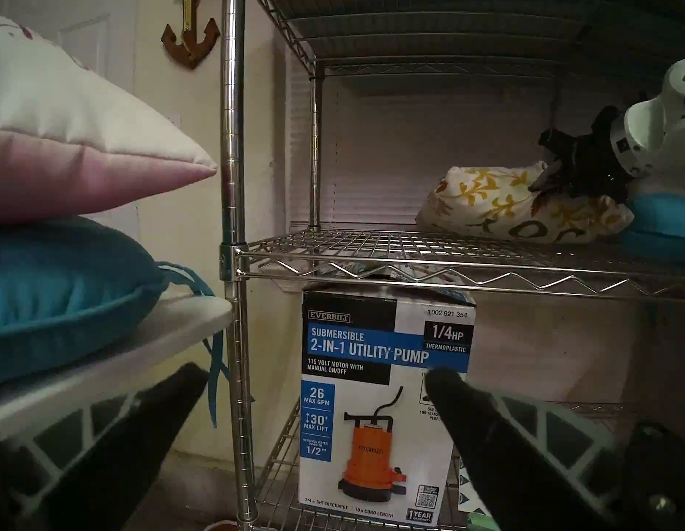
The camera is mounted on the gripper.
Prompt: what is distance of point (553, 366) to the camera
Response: 85.5 cm

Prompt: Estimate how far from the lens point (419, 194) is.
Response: 91.1 cm

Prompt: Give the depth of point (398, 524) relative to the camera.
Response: 46.2 cm

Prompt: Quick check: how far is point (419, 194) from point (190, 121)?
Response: 62.3 cm

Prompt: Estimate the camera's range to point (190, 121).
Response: 89.4 cm

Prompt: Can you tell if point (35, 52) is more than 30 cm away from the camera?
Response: no

